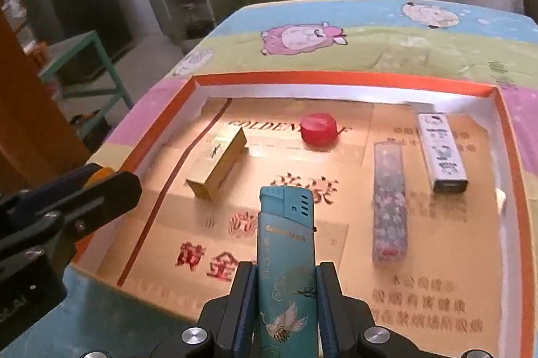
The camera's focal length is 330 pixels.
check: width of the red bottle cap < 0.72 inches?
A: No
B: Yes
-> A
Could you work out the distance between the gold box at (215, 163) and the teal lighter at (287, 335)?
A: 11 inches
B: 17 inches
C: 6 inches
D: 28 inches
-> C
